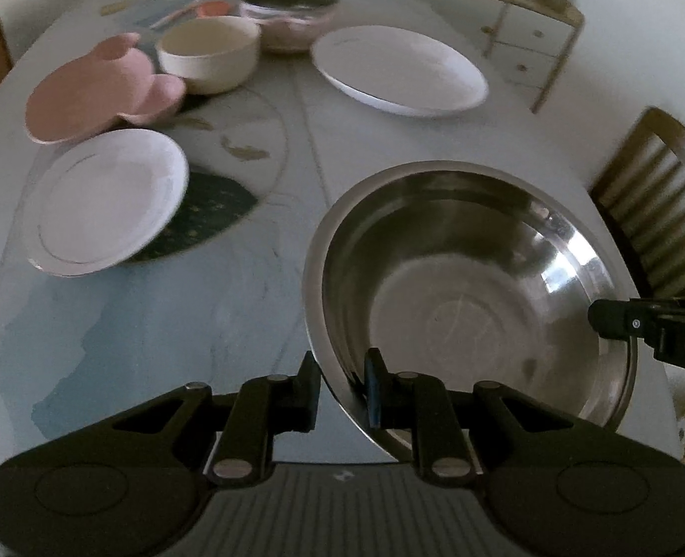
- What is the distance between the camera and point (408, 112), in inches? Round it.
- 13 in
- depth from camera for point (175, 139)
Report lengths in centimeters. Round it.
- 31 cm
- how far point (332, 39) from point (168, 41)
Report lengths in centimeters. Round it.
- 19 cm
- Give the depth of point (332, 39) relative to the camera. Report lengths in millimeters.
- 384 mm
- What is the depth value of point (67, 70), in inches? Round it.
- 12 in
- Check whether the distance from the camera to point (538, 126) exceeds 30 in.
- No
